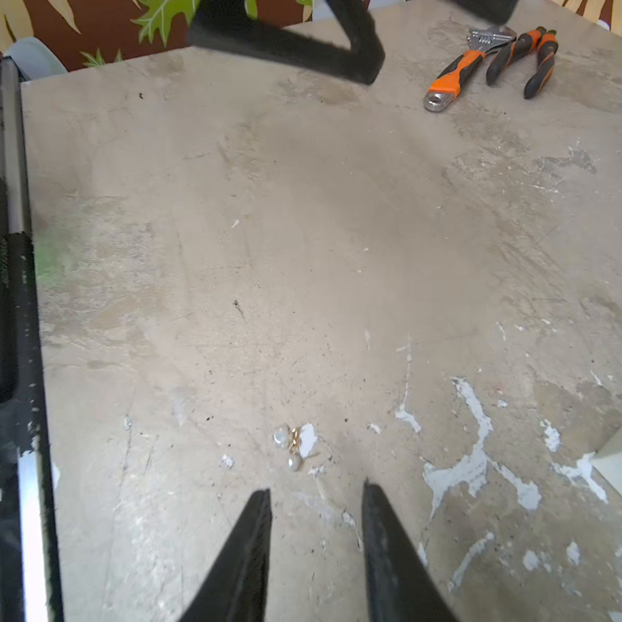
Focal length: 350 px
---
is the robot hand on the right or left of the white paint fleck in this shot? left
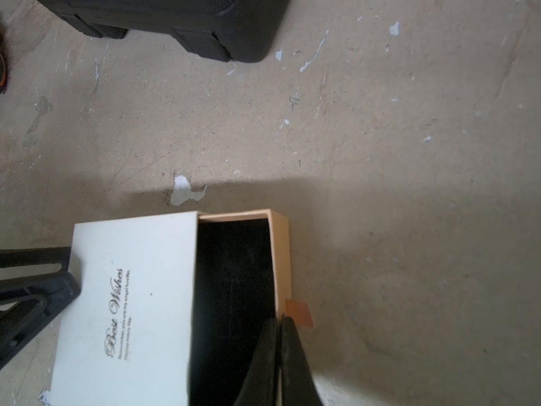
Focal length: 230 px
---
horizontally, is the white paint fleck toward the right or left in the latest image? left
